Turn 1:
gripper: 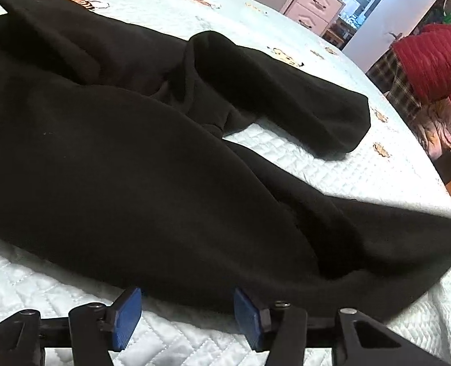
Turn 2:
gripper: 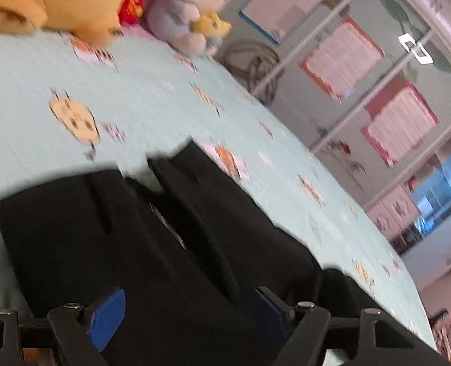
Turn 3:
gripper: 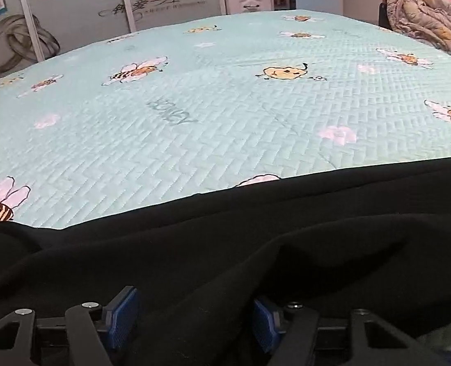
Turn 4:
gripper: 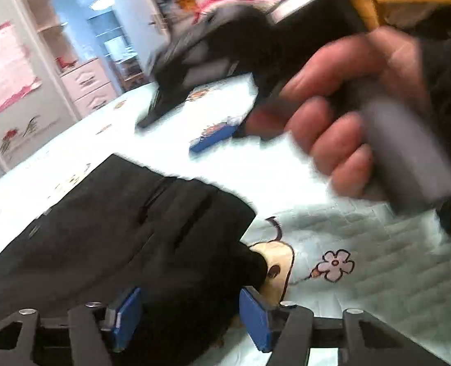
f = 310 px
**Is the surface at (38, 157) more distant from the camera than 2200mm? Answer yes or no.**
No.

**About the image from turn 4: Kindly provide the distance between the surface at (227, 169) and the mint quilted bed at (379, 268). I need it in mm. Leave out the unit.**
250

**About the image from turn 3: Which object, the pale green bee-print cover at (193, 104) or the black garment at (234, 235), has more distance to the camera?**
pale green bee-print cover

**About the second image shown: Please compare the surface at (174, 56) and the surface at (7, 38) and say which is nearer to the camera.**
surface at (7, 38)

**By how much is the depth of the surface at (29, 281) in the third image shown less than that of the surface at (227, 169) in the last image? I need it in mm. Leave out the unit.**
225

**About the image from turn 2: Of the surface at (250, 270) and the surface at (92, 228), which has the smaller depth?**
surface at (92, 228)

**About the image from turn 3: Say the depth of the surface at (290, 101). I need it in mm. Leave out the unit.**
458

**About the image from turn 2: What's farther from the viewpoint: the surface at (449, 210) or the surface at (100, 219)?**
surface at (449, 210)

